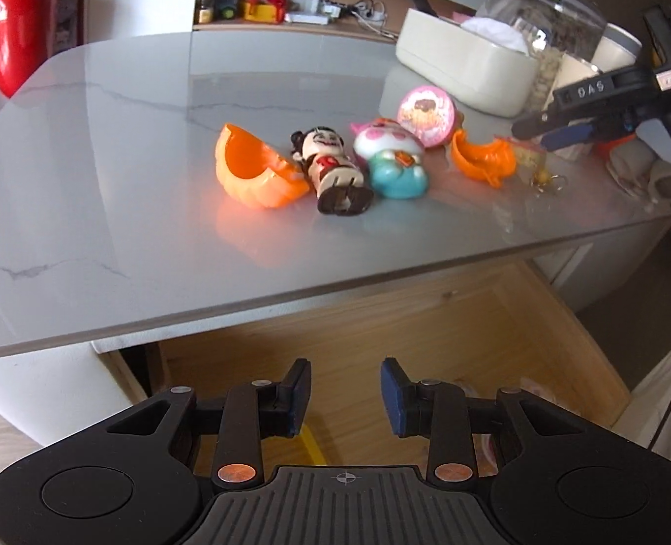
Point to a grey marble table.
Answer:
(98, 160)

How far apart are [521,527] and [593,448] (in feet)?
0.10

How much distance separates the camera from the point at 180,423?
0.243ft

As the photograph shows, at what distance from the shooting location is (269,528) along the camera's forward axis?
0.04 metres

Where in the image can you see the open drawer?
(393, 327)

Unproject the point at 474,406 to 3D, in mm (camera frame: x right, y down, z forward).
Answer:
(36, 35, 88)

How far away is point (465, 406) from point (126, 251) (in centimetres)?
18.5

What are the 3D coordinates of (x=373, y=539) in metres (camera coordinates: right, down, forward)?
(0.005, 0.039, 0.043)

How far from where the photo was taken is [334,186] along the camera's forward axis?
0.22m

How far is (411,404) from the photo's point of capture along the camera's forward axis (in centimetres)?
9.9

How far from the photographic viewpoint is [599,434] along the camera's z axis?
60 mm

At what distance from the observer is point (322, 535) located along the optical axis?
0.143 feet

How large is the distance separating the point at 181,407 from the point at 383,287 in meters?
0.15

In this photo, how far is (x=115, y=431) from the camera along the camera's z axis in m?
0.07

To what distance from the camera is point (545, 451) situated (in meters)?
0.06

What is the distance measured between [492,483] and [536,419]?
0.108 ft
